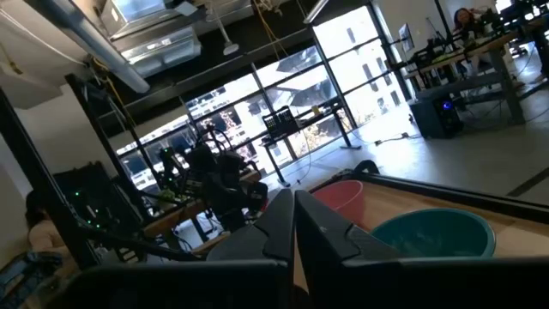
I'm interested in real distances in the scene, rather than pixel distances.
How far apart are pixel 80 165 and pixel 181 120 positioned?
5.415ft

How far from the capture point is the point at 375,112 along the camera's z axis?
5.06 metres

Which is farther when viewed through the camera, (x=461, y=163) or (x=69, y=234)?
(x=461, y=163)

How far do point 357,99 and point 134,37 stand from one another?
3.71 metres

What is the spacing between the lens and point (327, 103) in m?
5.02

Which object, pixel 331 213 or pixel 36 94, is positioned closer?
pixel 331 213

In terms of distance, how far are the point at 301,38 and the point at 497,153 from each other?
3.58 m

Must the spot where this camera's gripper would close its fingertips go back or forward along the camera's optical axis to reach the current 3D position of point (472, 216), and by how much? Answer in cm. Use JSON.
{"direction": "forward", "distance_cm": 21.9}

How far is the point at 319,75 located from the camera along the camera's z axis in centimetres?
500.5

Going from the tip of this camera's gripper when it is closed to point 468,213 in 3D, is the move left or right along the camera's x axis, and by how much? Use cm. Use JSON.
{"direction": "right", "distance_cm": 22.6}

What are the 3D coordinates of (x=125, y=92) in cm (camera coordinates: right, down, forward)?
(-254.0, -105.3, 475.1)

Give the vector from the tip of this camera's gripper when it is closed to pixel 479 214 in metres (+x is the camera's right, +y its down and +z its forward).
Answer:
(0.306, 0.074, 0.316)

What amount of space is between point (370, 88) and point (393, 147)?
1525mm

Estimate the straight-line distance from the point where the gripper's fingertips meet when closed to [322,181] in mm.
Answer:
798

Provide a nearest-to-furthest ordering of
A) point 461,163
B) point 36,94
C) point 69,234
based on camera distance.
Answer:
point 69,234 < point 461,163 < point 36,94

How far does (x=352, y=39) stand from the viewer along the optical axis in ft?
16.41

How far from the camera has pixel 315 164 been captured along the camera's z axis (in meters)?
4.67

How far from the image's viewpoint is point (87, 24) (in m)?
2.49

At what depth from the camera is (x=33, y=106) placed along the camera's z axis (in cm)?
410.0

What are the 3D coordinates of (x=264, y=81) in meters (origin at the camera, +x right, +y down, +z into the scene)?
(-0.169, -1.291, 4.964)

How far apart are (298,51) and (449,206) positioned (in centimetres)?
490.4

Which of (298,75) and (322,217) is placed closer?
(322,217)

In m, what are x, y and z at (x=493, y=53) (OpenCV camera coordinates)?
(2.356, -1.075, 2.967)

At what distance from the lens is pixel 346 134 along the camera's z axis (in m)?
4.97

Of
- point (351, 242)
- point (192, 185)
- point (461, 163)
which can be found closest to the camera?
point (351, 242)

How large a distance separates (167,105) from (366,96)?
11.555 feet

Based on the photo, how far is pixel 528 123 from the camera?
9.020ft
